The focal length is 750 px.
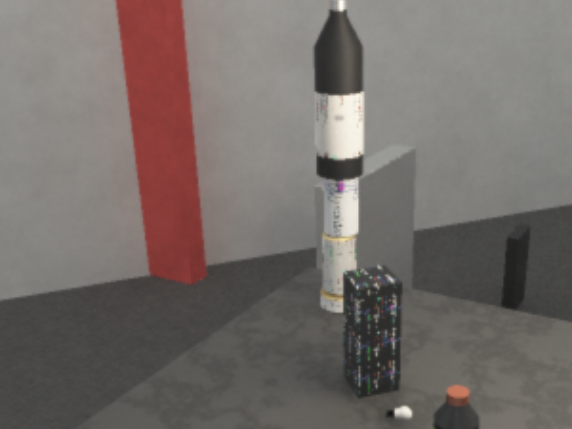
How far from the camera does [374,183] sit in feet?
9.08

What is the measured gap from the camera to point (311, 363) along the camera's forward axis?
1.31m

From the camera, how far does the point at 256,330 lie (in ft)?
4.70

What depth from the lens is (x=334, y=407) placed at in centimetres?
117.7

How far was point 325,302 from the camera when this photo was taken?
148.8cm

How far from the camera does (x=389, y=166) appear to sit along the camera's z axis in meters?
2.86

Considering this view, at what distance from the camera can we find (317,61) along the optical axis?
1.34 metres

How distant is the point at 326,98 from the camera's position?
134.2 centimetres
